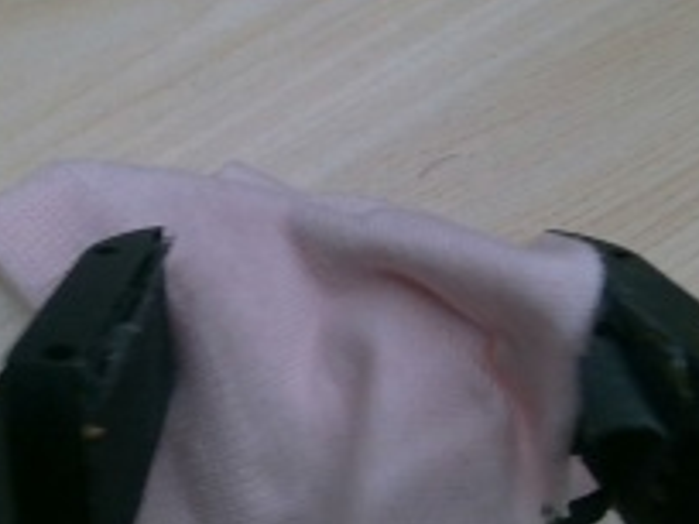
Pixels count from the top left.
How much distance separates the camera from point (107, 248) in cm? -> 8.7
What depth would a depth sensor at the camera report for point (426, 77) in cm? -> 14.9
Of point (358, 128) and point (525, 443), which is a longer way from the camera? -> point (358, 128)
please estimate depth for point (549, 207)
Give it in cm. -> 14.1
farther from camera: point (32, 268) or point (340, 162)? -> point (340, 162)
